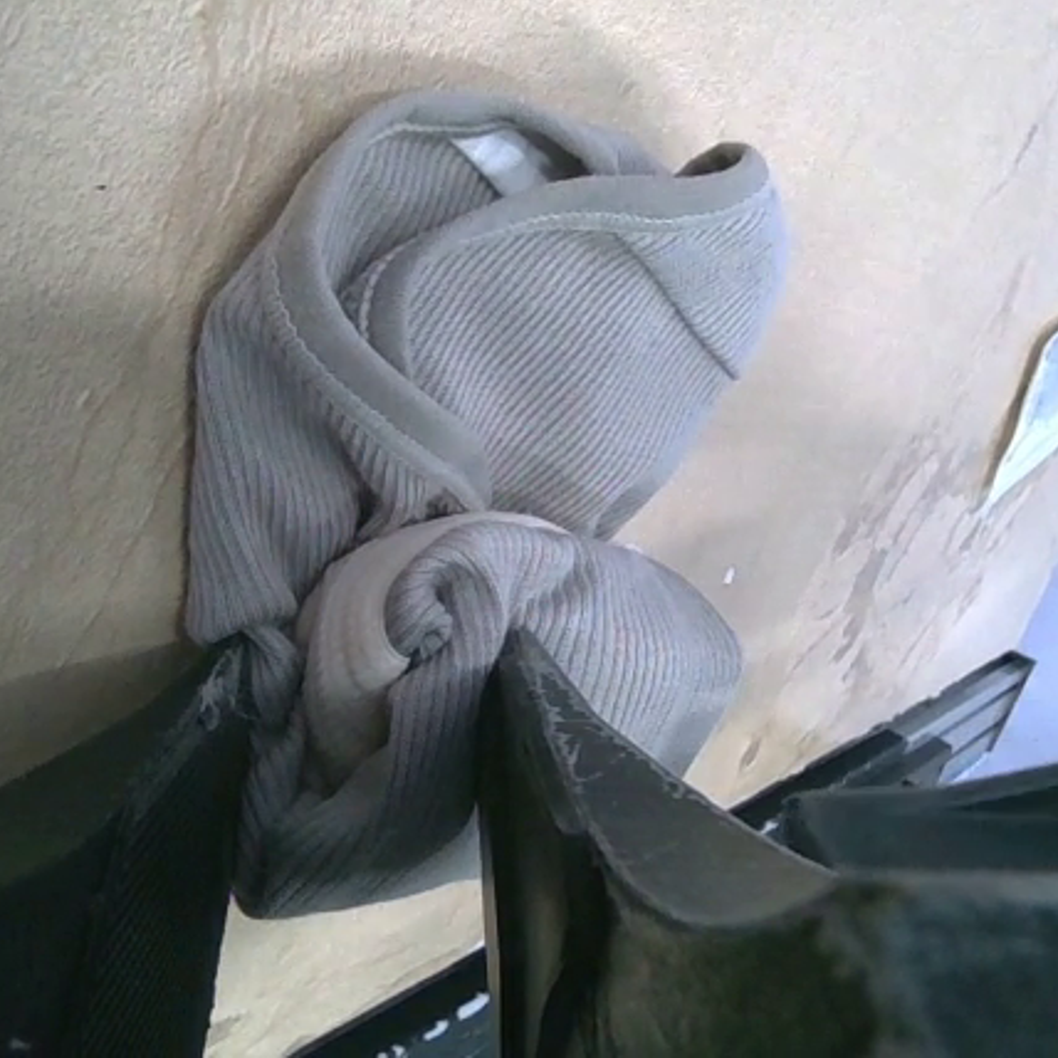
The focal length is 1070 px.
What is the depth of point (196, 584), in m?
0.138
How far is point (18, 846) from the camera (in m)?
0.075
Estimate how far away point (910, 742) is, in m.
0.549
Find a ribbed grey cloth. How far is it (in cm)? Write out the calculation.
Location: (488, 317)
Opposite edges: (428, 886), (510, 101)
Apparent size = √((510 − 428)² + (886 − 101)²) = 789 px
True size ≈ 10.6 cm
Distance from the camera = focal length × true size / apparent size = 1070 × 10.6 / 789 = 14.4 cm
